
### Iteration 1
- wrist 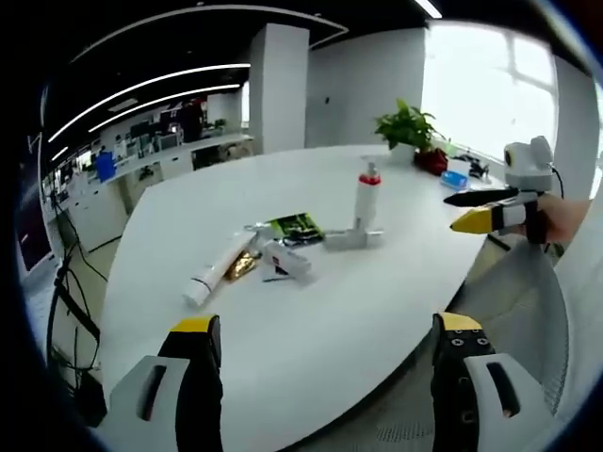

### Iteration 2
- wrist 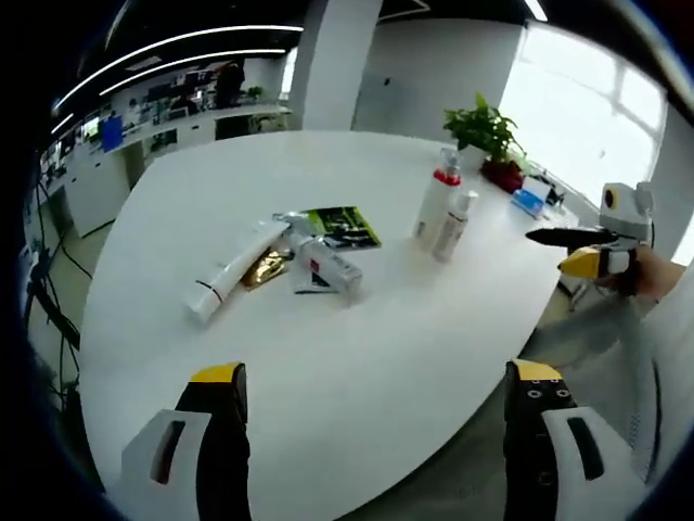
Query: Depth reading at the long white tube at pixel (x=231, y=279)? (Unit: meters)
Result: 0.230 m
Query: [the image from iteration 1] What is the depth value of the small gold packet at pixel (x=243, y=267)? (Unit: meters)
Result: 0.327 m
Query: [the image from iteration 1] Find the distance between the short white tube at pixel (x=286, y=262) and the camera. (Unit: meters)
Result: 0.309 m
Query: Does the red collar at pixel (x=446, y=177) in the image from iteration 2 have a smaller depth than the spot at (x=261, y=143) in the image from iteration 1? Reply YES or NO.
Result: YES
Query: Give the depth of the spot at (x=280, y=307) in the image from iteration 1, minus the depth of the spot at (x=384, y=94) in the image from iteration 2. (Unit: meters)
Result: -2.264 m
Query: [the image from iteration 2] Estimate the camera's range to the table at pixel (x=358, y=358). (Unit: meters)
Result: 0.218 m
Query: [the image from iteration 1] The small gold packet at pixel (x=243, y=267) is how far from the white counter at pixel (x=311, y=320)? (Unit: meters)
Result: 0.154 m
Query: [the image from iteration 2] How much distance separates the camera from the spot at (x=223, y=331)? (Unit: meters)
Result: 0.203 m
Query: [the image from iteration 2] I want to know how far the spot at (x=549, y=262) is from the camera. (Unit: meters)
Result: 0.467 m
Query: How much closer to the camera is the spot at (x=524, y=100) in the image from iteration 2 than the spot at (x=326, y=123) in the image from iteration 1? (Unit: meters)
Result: 1.657 m
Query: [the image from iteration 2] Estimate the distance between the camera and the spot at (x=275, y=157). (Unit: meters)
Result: 0.595 m
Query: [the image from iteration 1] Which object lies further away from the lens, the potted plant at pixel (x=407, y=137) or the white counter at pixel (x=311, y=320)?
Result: The potted plant
